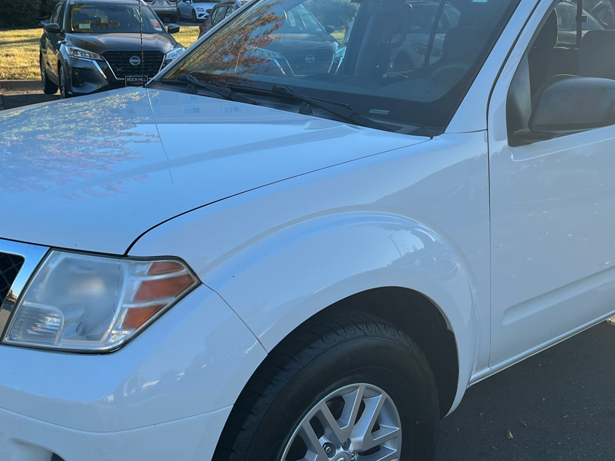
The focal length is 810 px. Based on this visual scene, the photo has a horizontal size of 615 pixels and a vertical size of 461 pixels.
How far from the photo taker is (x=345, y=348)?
2256 millimetres

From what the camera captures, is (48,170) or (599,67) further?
(599,67)

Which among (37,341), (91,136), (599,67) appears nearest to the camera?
(37,341)

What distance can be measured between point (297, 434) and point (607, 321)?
3079 millimetres

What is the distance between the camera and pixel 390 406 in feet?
8.30

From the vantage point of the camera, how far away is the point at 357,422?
2.46 metres

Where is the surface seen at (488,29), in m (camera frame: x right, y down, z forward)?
(0.66, -0.73, 2.89)

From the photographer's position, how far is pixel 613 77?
134 inches

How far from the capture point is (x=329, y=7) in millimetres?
3534

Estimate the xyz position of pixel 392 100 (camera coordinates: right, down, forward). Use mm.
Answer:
(305, -465, 2850)

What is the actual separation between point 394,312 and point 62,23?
11720mm

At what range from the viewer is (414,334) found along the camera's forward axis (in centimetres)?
265

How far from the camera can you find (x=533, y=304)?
296cm

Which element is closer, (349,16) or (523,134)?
(523,134)

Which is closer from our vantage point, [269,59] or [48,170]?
[48,170]

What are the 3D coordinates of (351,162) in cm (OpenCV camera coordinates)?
(13, -20, 238)

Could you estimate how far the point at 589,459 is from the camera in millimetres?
3308

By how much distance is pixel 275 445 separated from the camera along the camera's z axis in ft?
7.10

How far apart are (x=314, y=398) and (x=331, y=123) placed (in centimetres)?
98

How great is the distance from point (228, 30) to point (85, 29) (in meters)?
9.39

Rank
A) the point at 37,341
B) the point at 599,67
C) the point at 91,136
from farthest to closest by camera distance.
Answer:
the point at 599,67 → the point at 91,136 → the point at 37,341

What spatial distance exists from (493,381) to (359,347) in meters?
1.96

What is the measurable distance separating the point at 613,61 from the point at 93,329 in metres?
2.49
